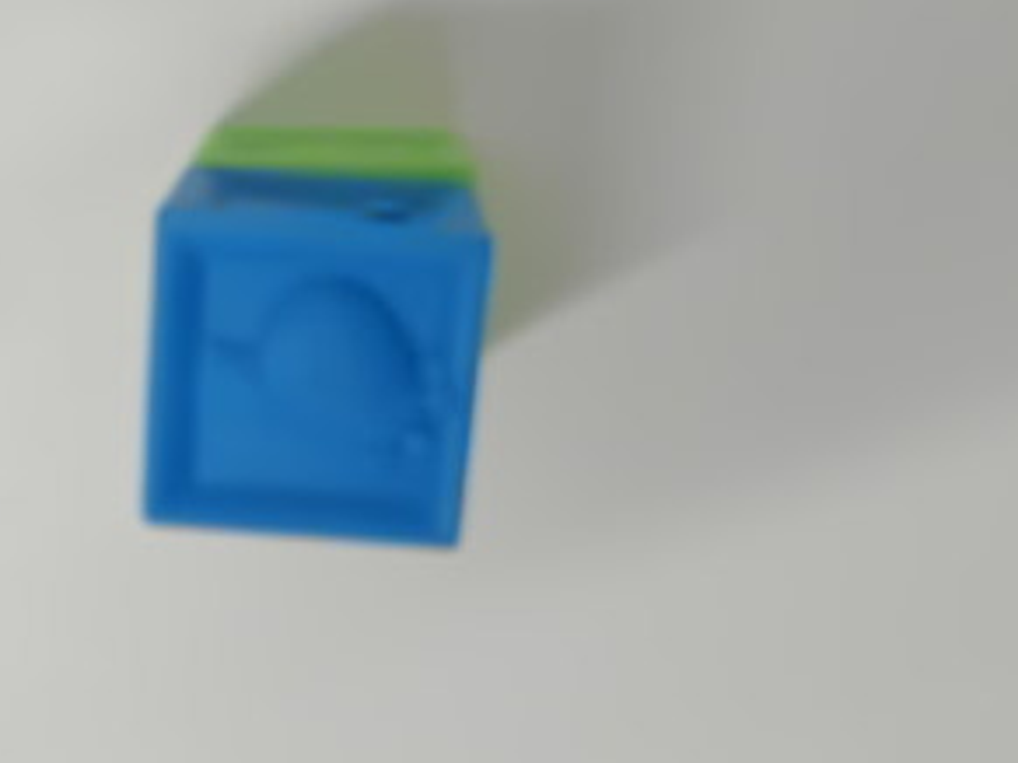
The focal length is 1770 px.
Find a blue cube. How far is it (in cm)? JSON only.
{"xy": [323, 302], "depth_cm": 28.6}
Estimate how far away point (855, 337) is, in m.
0.39
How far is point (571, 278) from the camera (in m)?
0.39
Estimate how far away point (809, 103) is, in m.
0.38
